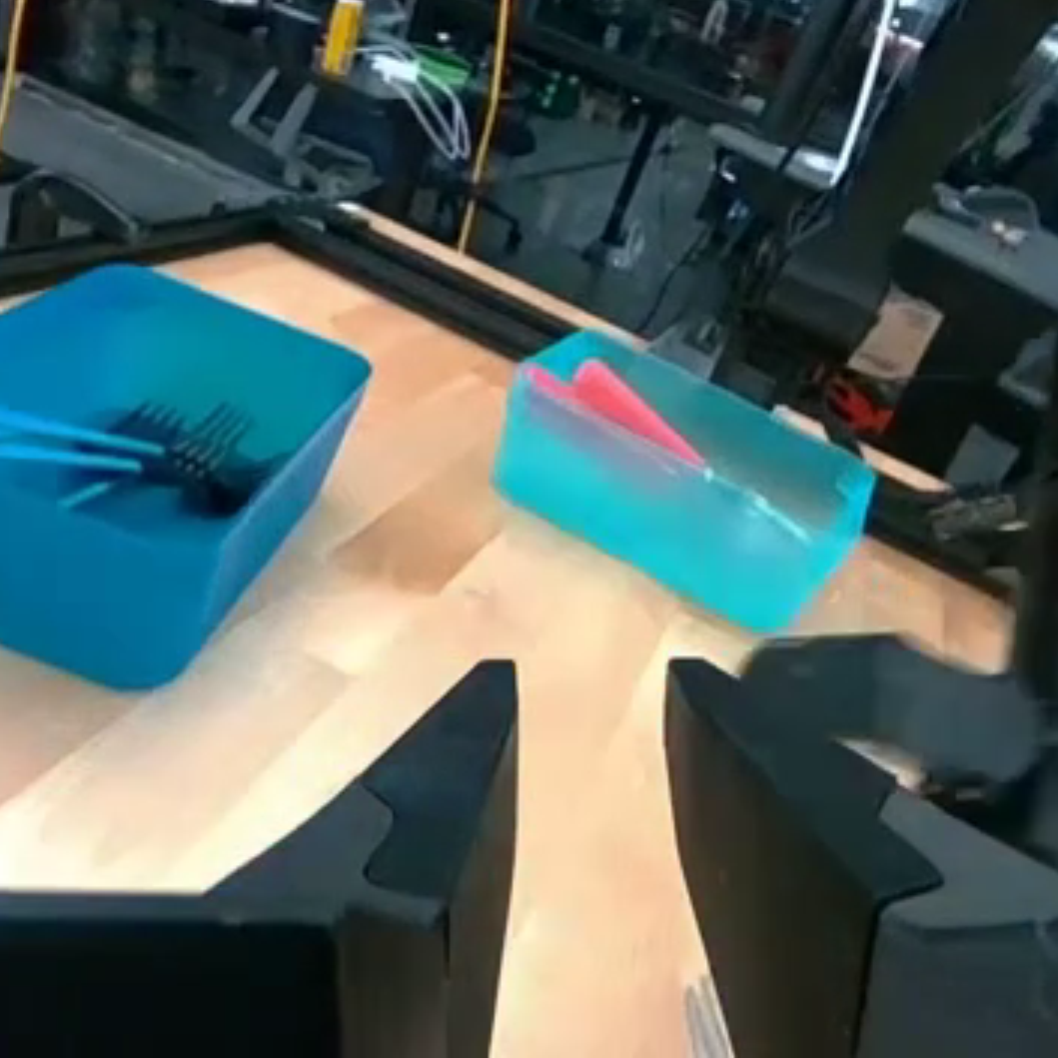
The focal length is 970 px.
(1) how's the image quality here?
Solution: Bright tabletop, dark background, slightly blurry
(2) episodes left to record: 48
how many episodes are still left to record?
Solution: There are 48 episodes left to record.
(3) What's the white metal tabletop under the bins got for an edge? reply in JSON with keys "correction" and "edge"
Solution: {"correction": "the tabletop is light wood, not white metal", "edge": "black rail along the back"}
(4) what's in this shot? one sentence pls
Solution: A black two-jaw gripper points at a wooden tabletop holding two open plastic bins with utensils or similar items inside, with a cluttered workspace behind.
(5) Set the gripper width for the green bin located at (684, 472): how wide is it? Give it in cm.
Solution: around 18 centimeters
